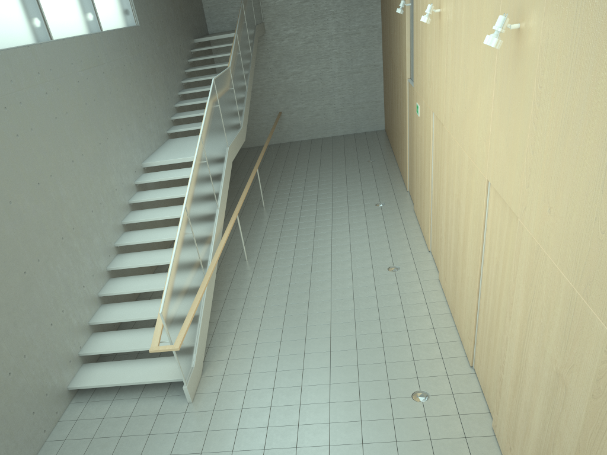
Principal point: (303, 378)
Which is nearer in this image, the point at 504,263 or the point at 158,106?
the point at 504,263

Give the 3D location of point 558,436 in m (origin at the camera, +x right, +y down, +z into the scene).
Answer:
(1.59, 0.37, 3.14)

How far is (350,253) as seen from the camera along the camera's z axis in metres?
8.38

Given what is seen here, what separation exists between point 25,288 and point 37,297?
20 cm

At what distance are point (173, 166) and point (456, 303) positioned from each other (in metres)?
6.99

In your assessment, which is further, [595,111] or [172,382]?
[172,382]

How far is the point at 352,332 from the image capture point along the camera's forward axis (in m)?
6.47

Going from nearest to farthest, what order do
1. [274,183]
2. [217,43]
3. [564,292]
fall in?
[564,292], [274,183], [217,43]

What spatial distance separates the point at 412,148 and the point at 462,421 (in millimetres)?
6474

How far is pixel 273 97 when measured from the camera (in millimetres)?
14718

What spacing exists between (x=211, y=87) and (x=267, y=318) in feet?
12.4

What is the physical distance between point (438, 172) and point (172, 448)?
4991mm

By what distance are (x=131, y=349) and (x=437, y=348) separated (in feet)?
12.2

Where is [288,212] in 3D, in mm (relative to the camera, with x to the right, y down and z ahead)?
(-299, -3399, 10358)

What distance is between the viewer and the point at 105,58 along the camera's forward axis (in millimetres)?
7653

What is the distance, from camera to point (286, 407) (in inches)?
215

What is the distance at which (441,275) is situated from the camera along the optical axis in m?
7.03

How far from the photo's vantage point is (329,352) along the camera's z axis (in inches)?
243

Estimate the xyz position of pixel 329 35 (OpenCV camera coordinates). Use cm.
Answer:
(72, -935, 1373)

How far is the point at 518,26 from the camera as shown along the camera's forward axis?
328cm

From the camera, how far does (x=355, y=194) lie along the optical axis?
10.7 meters

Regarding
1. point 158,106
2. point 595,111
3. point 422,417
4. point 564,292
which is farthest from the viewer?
point 158,106

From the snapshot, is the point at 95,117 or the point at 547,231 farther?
the point at 95,117
